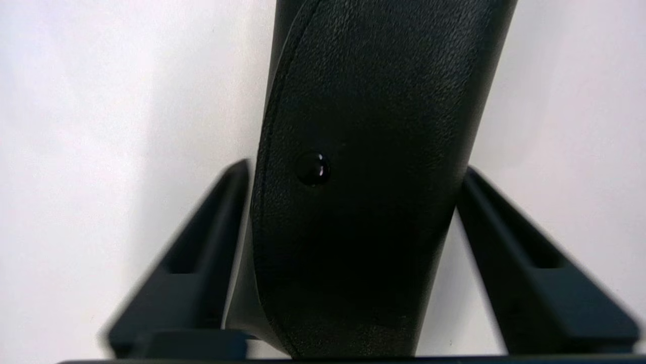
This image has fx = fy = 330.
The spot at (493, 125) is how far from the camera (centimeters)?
The spot at (493, 125) sits about 13.0 cm away.
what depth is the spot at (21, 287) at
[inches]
The depth is 5.5 in.
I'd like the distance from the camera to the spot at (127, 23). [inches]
That's 4.5 in.
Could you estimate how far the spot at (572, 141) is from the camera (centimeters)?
Close to 13.3 cm.
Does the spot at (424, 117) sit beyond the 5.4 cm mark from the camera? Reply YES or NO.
YES
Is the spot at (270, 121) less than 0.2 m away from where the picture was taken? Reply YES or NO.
YES
